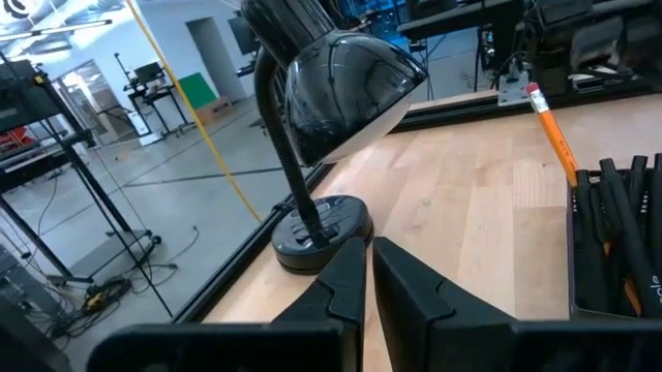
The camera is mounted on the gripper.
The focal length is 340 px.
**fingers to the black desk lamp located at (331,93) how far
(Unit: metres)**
0.177

